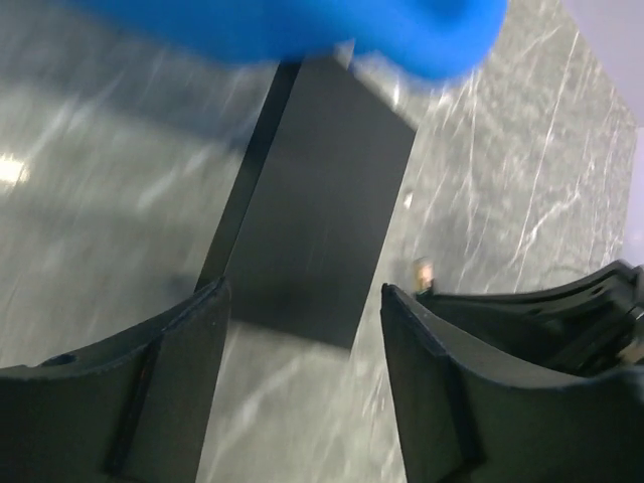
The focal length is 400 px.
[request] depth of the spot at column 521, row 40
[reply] about 40.2 cm
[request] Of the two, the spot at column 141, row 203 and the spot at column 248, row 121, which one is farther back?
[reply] the spot at column 248, row 121
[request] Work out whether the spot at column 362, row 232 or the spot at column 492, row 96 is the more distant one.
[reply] the spot at column 492, row 96
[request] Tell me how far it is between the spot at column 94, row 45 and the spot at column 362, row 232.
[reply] about 16.3 cm
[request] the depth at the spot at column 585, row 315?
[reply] about 18.8 cm
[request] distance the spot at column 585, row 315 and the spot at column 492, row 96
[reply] about 25.8 cm
